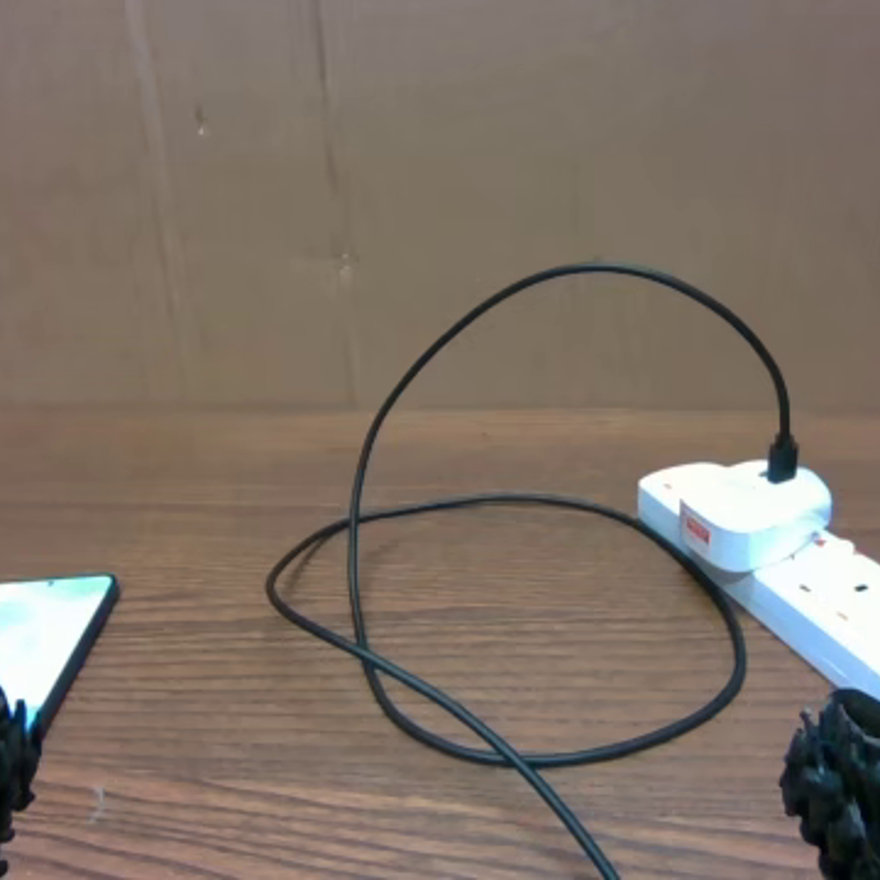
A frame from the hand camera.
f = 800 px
Q: Report the distance the phone @ 33,622 lies ahead of the fingertips along the gripper's heading. [centimeters]
A: I'd say 25.8 centimeters.
Q: How far sideways must you move the gripper to be aligned with the phone @ 33,622 in centimeters?
A: Best guess: 20.7 centimeters to the left.
